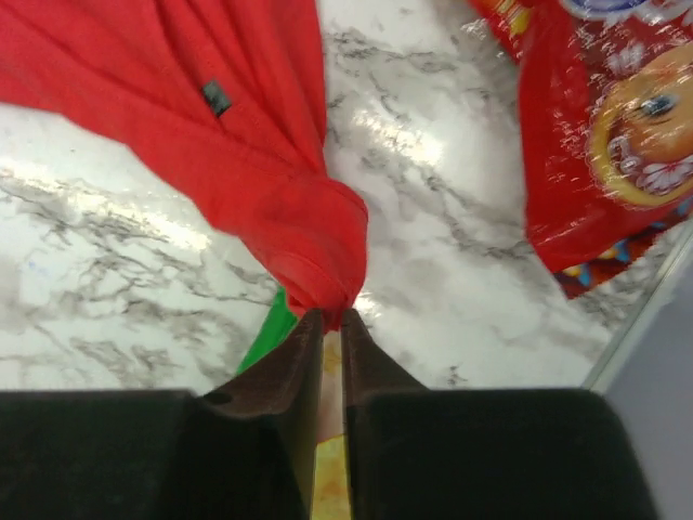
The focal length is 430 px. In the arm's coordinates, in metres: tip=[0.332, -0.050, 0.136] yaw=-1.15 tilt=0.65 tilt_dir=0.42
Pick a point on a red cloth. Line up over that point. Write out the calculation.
Red cloth: at (123, 67)
Spot straight below the gripper: (339, 250)
Gap right in the picture ≈ -0.115 m
Gap up in the picture ≈ 0.106 m
Picture right, in the arm's axes = (cos(yaw), sin(yaw)) = (cos(-1.15), sin(-1.15)) = (0.408, -0.913)
Picture up, in the arm's axes = (-sin(yaw), cos(yaw)) = (0.913, 0.408)
Move = gap right × picture right + gap up × picture up = -0.115 × (0.408, -0.913) + 0.106 × (0.913, 0.408) = (0.050, 0.148) m
Goal = tip + move = (0.332, -0.050) + (0.050, 0.148) = (0.382, 0.098) m
Distance to move = √(0.050² + 0.148²) = 0.156 m
Lined up before moving (within 0.02 m)? 0.156 ≥ 0.02, so no
